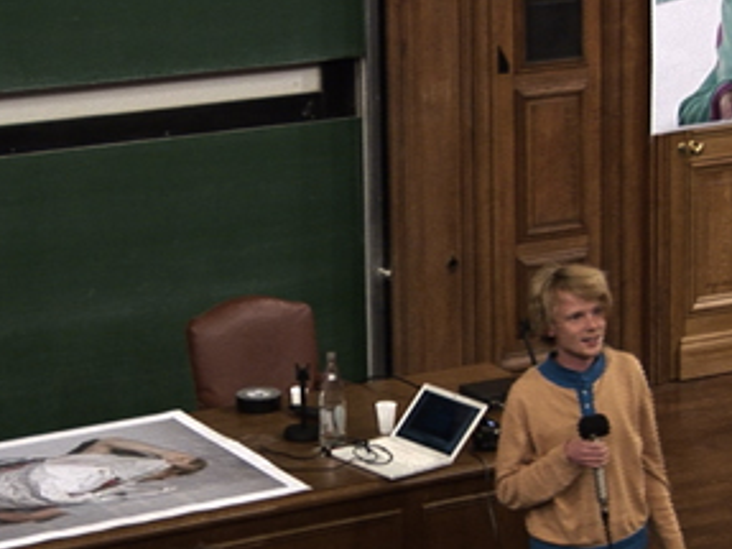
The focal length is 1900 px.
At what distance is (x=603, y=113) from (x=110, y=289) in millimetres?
2176

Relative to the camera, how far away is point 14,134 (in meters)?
6.49

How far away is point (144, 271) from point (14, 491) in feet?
6.39

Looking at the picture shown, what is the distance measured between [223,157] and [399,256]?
0.80 metres

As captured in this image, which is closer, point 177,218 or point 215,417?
point 215,417

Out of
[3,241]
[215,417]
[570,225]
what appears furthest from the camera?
[570,225]

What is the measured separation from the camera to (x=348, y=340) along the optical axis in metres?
7.25

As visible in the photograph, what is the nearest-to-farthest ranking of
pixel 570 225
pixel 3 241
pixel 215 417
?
pixel 215 417, pixel 3 241, pixel 570 225

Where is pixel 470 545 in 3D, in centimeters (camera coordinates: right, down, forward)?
(28, 73, 512)

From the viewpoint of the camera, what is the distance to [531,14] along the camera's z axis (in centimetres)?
738

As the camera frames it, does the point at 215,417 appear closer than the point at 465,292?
Yes

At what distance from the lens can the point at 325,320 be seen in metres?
7.17

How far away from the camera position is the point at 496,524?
5131 millimetres

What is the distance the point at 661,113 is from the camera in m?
7.69

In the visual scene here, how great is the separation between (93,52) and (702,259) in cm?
283

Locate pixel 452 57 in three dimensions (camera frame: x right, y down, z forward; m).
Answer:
(0.33, -0.82, 7.11)

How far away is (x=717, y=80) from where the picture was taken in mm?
7771

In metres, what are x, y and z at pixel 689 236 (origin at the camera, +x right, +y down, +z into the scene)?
(1.36, -0.16, 7.90)

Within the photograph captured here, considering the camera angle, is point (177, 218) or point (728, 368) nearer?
point (177, 218)

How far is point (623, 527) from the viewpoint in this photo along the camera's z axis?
417 cm

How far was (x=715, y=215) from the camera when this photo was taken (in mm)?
7951

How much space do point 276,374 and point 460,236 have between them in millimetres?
1660

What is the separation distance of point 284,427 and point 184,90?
1840 millimetres
